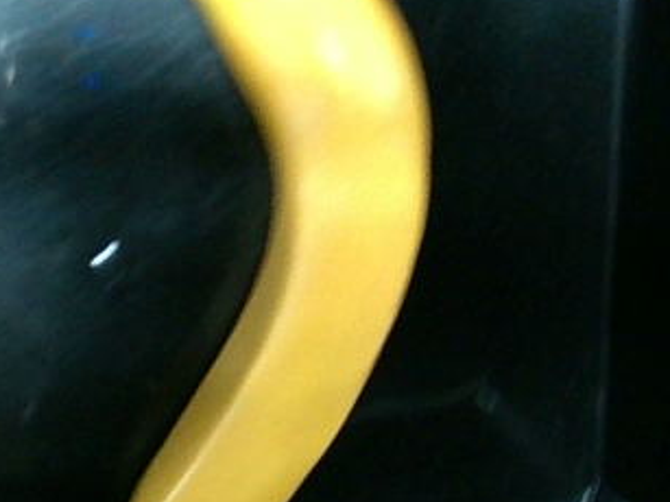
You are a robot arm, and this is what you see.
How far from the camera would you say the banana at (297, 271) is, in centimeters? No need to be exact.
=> 21 cm
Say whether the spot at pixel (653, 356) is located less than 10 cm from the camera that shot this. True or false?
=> false
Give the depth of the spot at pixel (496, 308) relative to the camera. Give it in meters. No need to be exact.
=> 0.27 m
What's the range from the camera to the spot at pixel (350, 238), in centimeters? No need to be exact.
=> 21 cm
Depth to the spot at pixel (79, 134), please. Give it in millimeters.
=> 222 mm
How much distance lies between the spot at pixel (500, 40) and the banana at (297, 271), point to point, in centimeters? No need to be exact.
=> 9 cm
